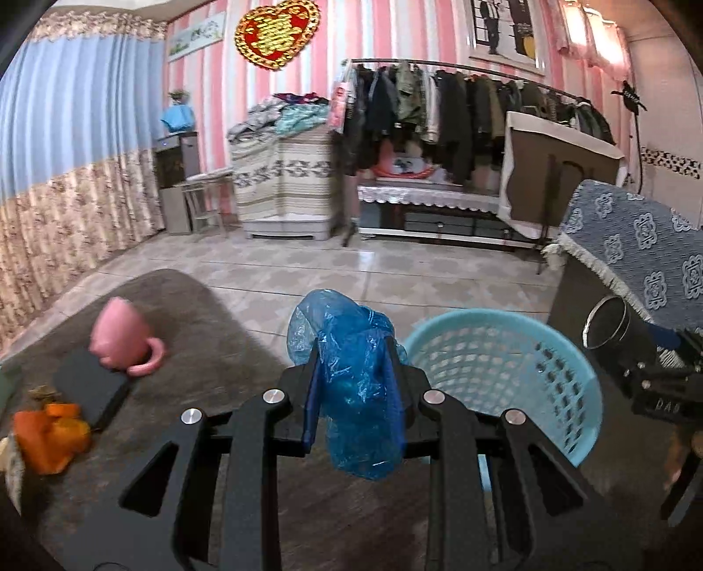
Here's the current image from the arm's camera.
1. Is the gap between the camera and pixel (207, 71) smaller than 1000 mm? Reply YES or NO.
NO
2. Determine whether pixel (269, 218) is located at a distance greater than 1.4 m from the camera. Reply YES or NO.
YES
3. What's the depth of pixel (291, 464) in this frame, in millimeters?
164 mm
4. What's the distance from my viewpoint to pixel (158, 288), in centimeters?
36.8 cm
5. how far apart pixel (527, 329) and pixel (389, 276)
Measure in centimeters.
121.4 cm
